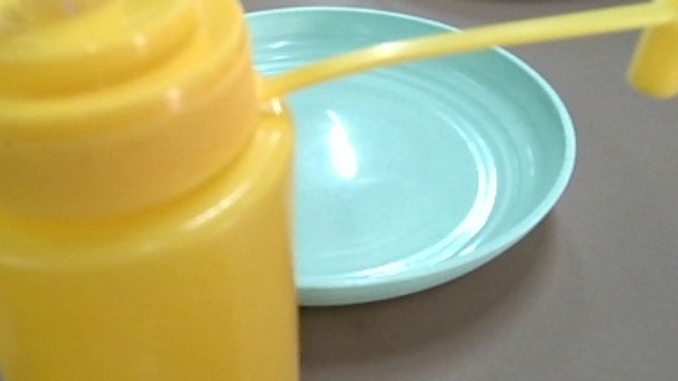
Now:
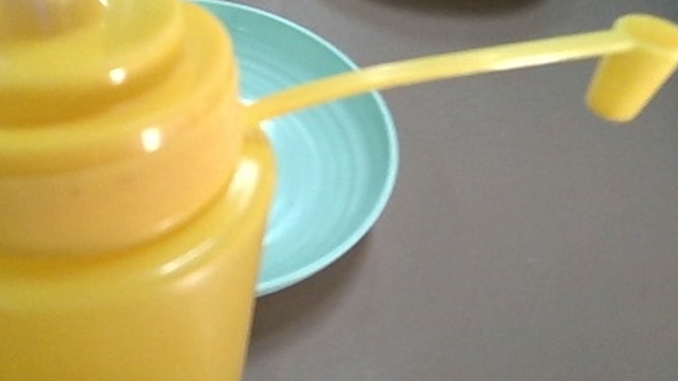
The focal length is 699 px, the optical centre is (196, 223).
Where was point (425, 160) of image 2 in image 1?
[585, 131]
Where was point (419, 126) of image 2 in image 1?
[566, 100]
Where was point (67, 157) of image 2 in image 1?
moved
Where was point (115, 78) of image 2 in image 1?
moved
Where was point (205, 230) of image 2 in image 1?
moved
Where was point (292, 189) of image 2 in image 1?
[446, 172]
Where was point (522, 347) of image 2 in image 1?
out of view
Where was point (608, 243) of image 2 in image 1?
out of view
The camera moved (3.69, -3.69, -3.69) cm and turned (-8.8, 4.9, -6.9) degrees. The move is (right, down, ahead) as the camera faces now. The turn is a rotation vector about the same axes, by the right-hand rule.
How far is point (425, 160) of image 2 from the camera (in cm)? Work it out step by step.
Same point in image 1: (585, 131)
Lens distortion: small
Without the rotation = (585, 131) rotated by (8.8, -4.9, 6.9) degrees = (534, 69)
Disparity in x = 534 - 425 = 109 px
Pixels from centre = 534 - 196 = 338 px
Depth = (focal length × move right - pixels from centre × move ahead) / disparity = (699 × 3.69 - 338 × (-3.69)) / 109 = (2579.31 - (-1247.22)) / 109 = 3826.53 / 109 = 35.1 cm
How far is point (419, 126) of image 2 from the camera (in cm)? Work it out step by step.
Same point in image 1: (566, 100)
Lens distortion: small
Without the rotation = (566, 100) rotated by (8.8, -4.9, 6.9) degrees = (522, 36)
Disparity in x = 522 - 419 = 103 px
Pixels from centre = 522 - 196 = 326 px
Depth = (focal length × move right - pixels from centre × move ahead) / disparity = (699 × 3.69 - 326 × (-3.69)) / 103 = (2579.31 - (-1202.94)) / 103 = 3782.25 / 103 = 36.7 cm
